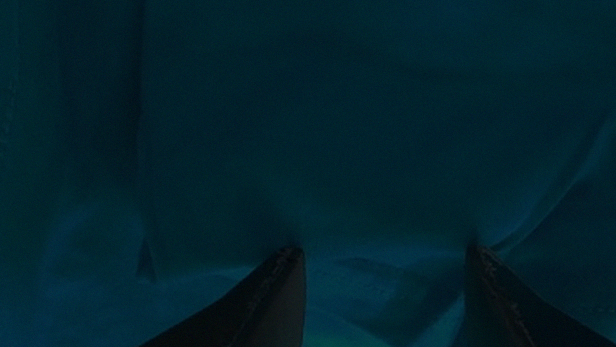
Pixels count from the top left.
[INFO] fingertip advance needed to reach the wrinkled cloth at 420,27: 46 millimetres.
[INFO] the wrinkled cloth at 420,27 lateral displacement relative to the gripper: Right by 9 millimetres.
